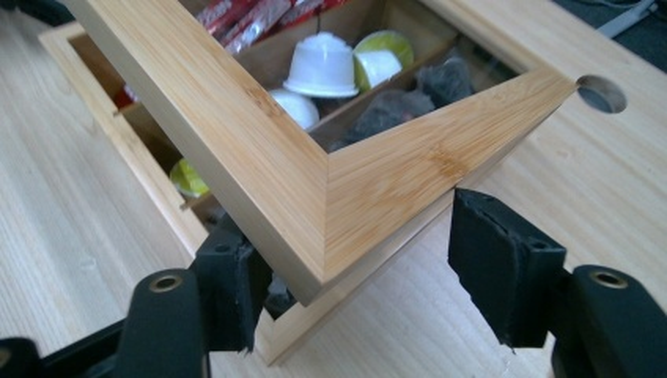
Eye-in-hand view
Euclidean the surface at [441, 192]–the surface at [265, 188] - 5 centimetres
lens-to-surface at [32, 328] distance - 20 centimetres
the surface at [458, 153] distance from lens - 12 centimetres
the surface at [228, 339] z distance from camera - 7 centimetres
direct distance the surface at [32, 328]–the surface at [315, 166] - 22 centimetres
camera range to the surface at [315, 166] - 9 centimetres
the surface at [409, 340] or the surface at [265, 188] farther away - the surface at [409, 340]
